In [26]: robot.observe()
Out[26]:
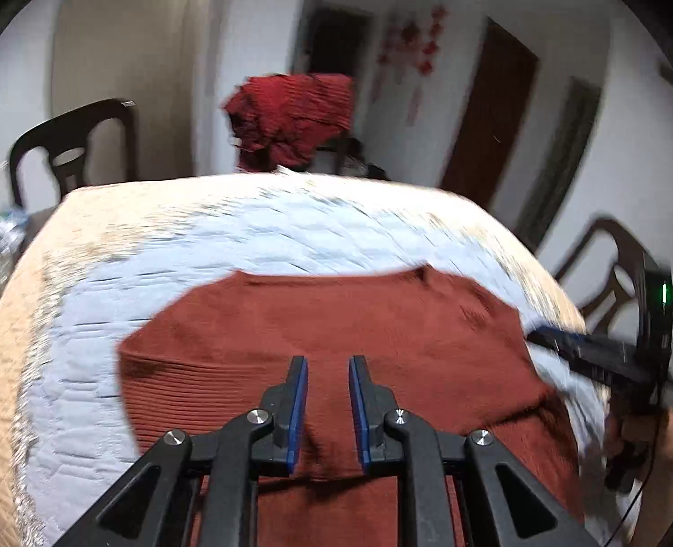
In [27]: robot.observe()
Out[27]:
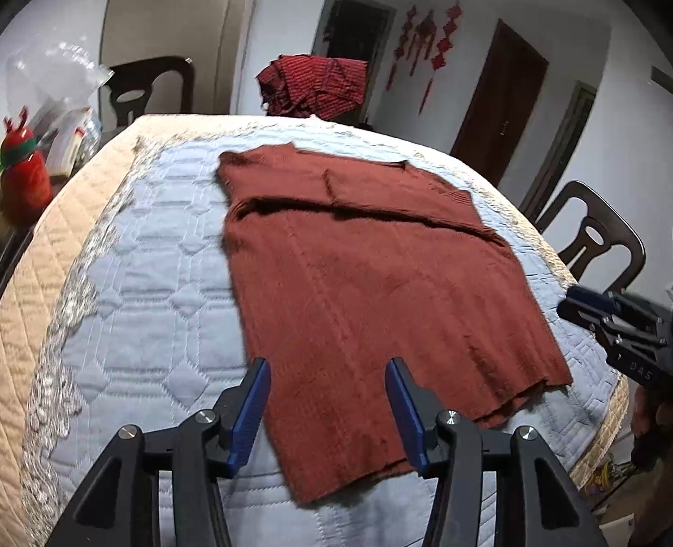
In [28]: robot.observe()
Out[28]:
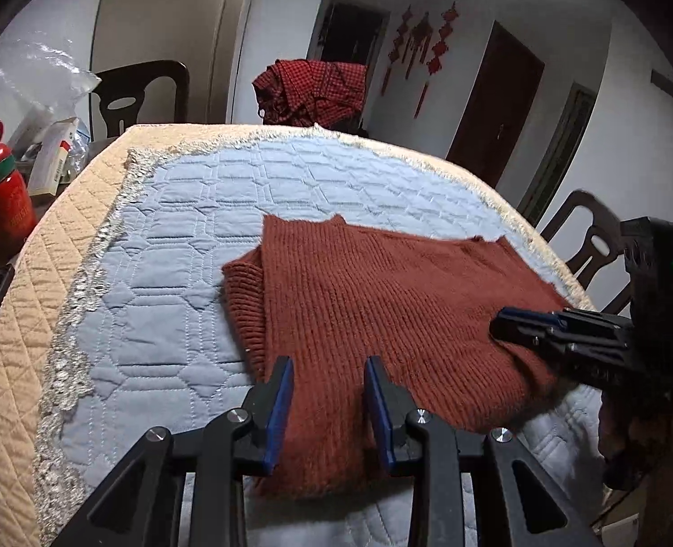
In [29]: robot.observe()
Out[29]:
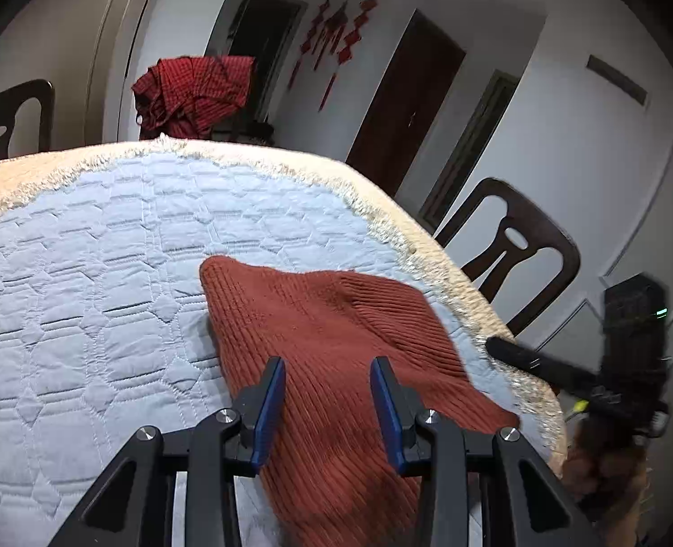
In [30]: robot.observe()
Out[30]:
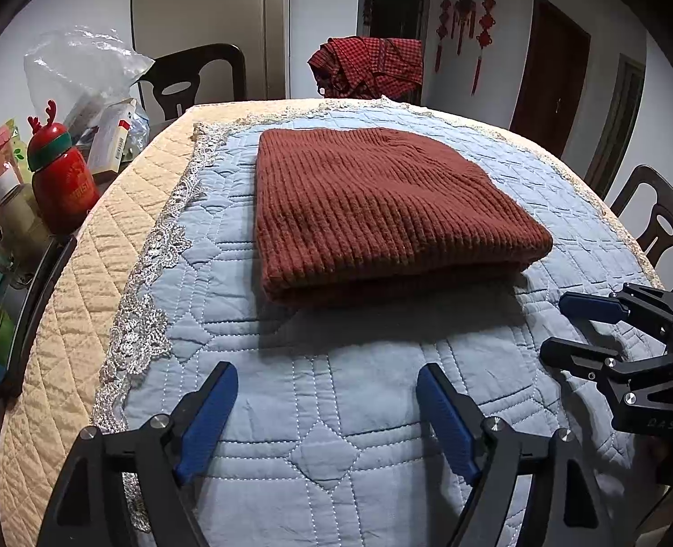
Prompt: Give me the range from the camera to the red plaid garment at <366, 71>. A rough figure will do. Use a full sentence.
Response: The camera is separated from the red plaid garment at <366, 71> by 876 millimetres.

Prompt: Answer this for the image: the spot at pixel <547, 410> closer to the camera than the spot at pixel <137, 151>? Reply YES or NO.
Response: YES

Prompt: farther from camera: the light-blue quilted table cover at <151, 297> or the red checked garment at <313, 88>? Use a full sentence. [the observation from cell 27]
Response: Comparing the light-blue quilted table cover at <151, 297> with the red checked garment at <313, 88>, the object at greater depth is the red checked garment.

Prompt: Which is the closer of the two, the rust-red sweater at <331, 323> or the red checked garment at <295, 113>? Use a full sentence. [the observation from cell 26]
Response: Looking at the rust-red sweater at <331, 323> and the red checked garment at <295, 113>, what sits nearer the lens is the rust-red sweater.

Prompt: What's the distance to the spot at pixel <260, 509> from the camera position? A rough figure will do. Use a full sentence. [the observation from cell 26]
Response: The camera sees the spot at pixel <260, 509> at a depth of 105 millimetres.

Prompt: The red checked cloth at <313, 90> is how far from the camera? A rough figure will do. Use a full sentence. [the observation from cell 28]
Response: The estimated depth of the red checked cloth at <313, 90> from the camera is 937 millimetres.

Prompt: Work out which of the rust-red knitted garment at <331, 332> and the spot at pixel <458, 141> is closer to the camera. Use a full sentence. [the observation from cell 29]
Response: Of the rust-red knitted garment at <331, 332> and the spot at pixel <458, 141>, the camera is closer to the rust-red knitted garment at <331, 332>.

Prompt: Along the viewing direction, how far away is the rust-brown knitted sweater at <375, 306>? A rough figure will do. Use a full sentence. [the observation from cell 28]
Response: Along the camera's viewing axis, the rust-brown knitted sweater at <375, 306> is 173 millimetres out.

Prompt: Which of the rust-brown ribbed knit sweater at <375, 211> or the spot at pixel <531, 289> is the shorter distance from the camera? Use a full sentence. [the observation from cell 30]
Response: Measured from the camera, the closer of the rust-brown ribbed knit sweater at <375, 211> and the spot at pixel <531, 289> is the rust-brown ribbed knit sweater at <375, 211>.

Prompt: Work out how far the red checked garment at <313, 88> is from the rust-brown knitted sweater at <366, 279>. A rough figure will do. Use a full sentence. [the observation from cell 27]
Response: A straight line from the red checked garment at <313, 88> to the rust-brown knitted sweater at <366, 279> would be 1097 millimetres long.

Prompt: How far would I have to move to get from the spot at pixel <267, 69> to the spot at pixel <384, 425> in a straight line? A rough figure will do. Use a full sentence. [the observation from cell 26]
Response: The distance separating the spot at pixel <267, 69> and the spot at pixel <384, 425> is roughly 1854 millimetres.

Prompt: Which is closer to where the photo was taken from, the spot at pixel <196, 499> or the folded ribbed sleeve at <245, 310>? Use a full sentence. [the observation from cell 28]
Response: Between the spot at pixel <196, 499> and the folded ribbed sleeve at <245, 310>, the lens is nearest to the spot at pixel <196, 499>.

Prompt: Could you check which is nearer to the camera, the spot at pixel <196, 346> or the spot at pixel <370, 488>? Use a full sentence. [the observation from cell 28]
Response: Between the spot at pixel <196, 346> and the spot at pixel <370, 488>, the one that comes first in depth is the spot at pixel <370, 488>.

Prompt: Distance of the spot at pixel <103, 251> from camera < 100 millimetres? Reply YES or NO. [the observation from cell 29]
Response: NO

